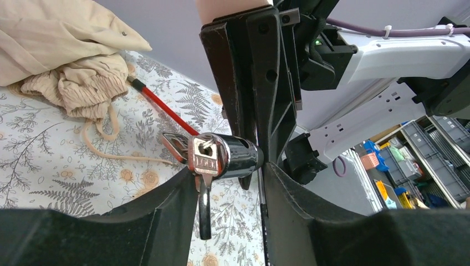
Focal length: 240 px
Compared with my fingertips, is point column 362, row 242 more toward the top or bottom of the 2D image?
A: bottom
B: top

A

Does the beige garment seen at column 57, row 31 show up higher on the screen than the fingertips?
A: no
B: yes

B

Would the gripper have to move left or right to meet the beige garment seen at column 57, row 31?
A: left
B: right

A

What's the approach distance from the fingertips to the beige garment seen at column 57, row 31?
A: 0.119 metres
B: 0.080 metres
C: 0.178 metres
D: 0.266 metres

D

